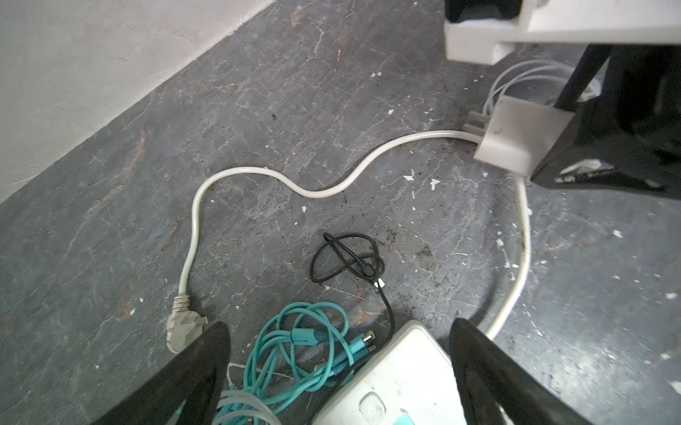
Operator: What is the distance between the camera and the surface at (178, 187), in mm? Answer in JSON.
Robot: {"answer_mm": 295}
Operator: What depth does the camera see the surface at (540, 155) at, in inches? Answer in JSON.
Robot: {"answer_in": 6.3}
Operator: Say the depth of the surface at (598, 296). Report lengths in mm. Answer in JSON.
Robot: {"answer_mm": 181}
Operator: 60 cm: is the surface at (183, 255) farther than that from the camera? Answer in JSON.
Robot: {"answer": false}
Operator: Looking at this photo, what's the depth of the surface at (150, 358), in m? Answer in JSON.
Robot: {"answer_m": 0.240}
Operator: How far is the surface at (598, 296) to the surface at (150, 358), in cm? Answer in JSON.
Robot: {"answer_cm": 40.0}
